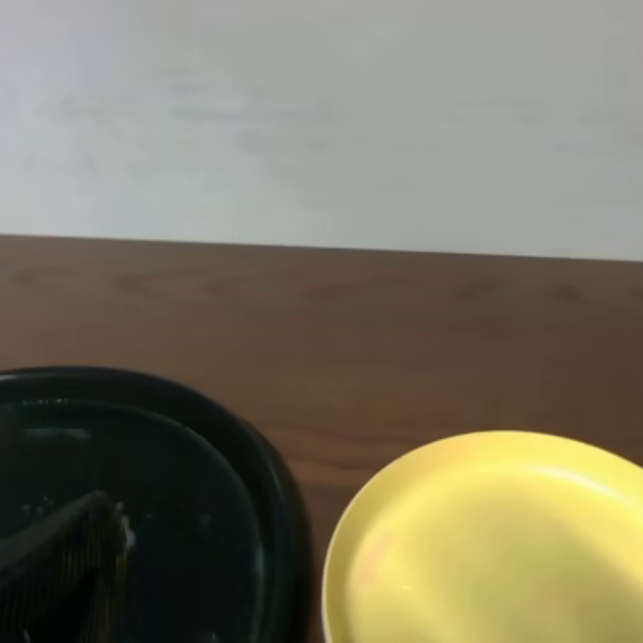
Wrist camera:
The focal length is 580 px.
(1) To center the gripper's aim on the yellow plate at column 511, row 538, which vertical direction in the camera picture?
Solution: Down from the camera's view.
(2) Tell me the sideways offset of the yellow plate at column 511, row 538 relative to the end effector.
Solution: Just about 2.3 inches right.
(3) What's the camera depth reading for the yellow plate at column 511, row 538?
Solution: It's about 11.6 inches away.
